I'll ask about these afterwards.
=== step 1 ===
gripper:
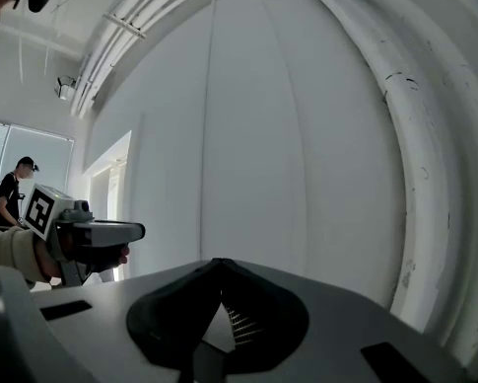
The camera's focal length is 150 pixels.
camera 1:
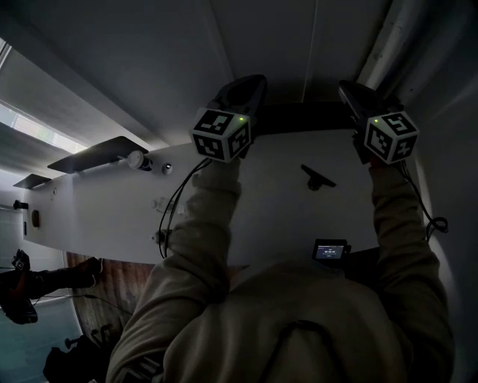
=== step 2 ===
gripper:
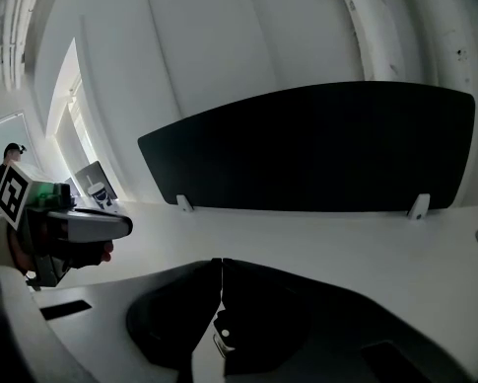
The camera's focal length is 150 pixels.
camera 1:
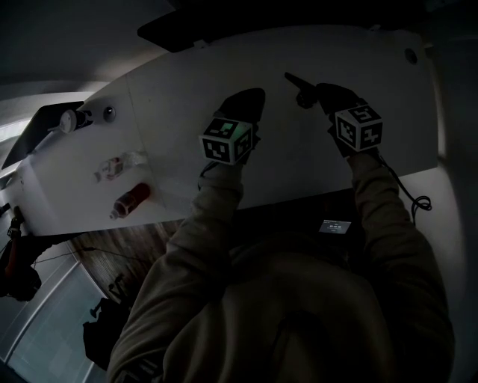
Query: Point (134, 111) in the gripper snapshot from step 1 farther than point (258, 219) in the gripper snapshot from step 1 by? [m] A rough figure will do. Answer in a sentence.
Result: Seen from the camera, point (134, 111) in the gripper snapshot from step 1 lies further off than point (258, 219) in the gripper snapshot from step 1 by about 0.42 m.
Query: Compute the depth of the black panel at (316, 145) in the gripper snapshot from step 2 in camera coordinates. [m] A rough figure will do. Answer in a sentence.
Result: The black panel at (316, 145) in the gripper snapshot from step 2 appears at a camera distance of 0.24 m.
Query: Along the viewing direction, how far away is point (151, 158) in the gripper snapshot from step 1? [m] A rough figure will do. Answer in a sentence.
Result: The estimated depth of point (151, 158) in the gripper snapshot from step 1 from the camera is 0.61 m.
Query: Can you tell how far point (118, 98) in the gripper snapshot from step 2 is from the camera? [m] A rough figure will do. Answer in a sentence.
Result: The depth at point (118, 98) in the gripper snapshot from step 2 is 0.44 m.
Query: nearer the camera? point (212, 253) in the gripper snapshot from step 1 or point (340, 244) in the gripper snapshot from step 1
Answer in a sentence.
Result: Measured from the camera, the closer of point (212, 253) in the gripper snapshot from step 1 and point (340, 244) in the gripper snapshot from step 1 is point (340, 244) in the gripper snapshot from step 1.
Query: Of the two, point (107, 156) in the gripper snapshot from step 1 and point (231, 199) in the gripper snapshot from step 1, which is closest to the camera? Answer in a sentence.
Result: Weighing point (107, 156) in the gripper snapshot from step 1 against point (231, 199) in the gripper snapshot from step 1 for camera distance, the nearer is point (231, 199) in the gripper snapshot from step 1.
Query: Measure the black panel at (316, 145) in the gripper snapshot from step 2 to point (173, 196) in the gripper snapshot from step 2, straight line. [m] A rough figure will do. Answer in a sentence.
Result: The distance from the black panel at (316, 145) in the gripper snapshot from step 2 to point (173, 196) in the gripper snapshot from step 2 is 0.42 m.
